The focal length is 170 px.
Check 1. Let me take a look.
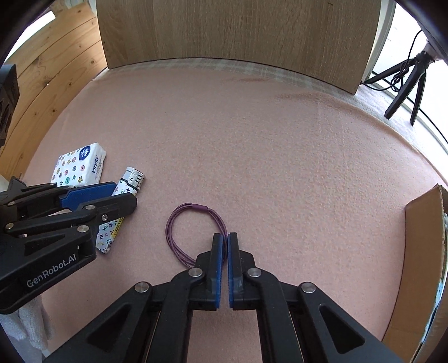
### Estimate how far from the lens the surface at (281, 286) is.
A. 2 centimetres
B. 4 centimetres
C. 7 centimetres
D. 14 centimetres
C.

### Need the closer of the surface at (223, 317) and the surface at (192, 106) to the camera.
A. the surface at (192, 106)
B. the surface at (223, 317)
B.

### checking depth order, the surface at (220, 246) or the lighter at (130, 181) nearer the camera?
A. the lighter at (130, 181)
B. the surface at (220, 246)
B.

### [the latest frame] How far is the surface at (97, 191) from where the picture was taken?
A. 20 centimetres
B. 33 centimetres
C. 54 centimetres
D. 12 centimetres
D.

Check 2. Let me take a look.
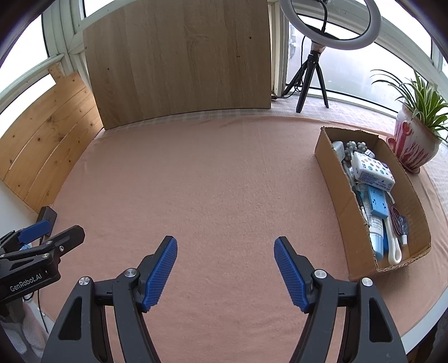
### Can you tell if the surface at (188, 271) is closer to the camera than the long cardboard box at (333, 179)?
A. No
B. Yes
B.

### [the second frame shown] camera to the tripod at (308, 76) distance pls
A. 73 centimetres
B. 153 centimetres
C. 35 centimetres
C.

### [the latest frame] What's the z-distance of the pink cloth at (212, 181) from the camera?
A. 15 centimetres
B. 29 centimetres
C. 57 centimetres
B.

